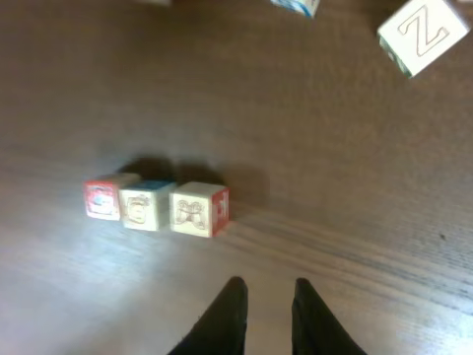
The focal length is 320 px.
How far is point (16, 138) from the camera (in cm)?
30.1
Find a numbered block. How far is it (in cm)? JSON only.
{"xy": [198, 198], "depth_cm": 21.6}
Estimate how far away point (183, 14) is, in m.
0.223
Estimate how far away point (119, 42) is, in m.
0.244
